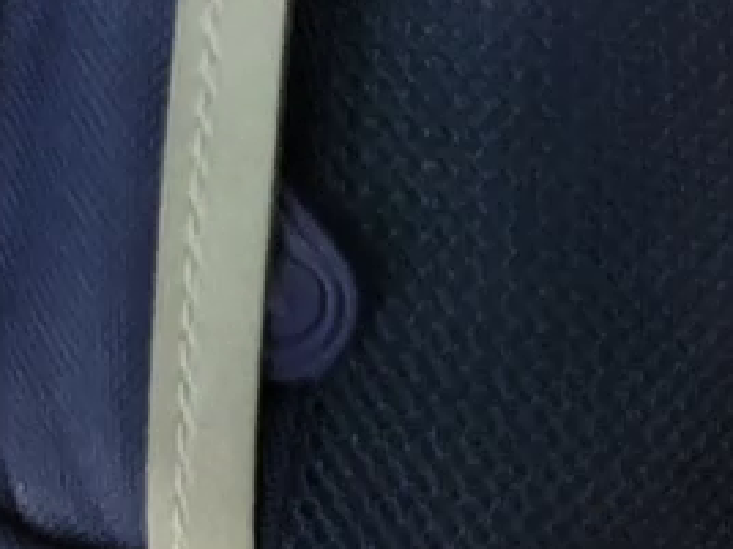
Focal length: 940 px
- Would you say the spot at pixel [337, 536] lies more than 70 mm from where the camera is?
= Yes.
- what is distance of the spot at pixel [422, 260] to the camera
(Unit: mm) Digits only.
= 91
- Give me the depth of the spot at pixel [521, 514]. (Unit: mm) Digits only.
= 88
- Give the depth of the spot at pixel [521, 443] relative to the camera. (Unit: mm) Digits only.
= 89
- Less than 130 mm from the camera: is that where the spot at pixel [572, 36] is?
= Yes.
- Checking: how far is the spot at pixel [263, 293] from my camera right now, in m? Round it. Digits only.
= 0.09
